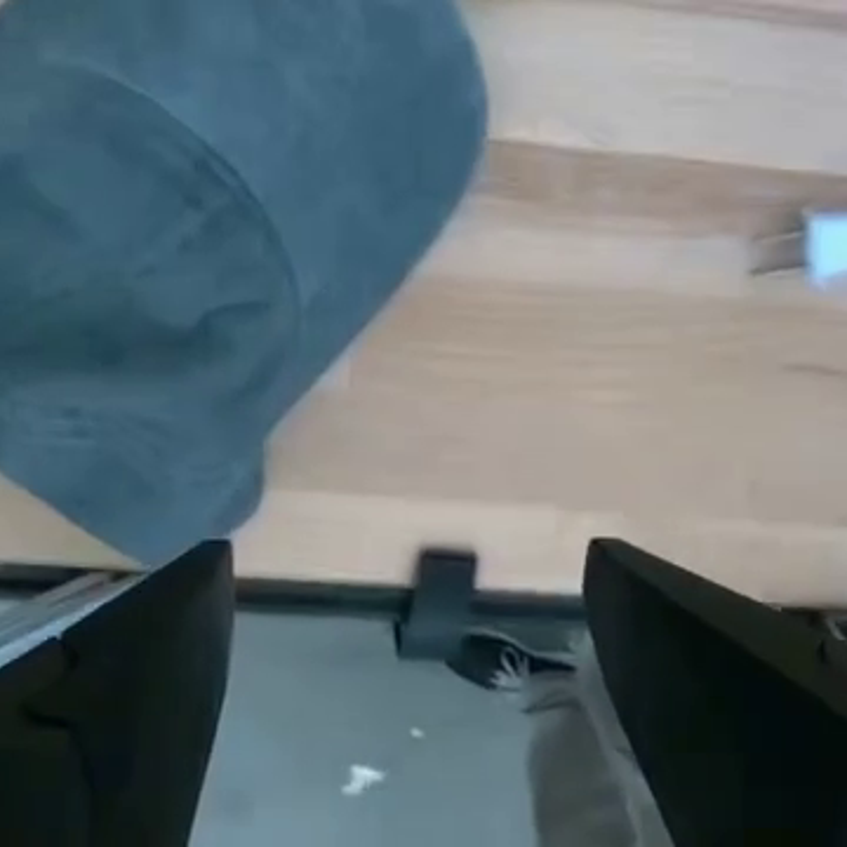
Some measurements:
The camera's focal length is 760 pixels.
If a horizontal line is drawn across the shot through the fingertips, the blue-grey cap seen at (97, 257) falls above it.
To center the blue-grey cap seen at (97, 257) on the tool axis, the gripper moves 7.5 cm left and 2.9 cm up.
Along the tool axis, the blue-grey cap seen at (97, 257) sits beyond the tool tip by 11.3 cm.
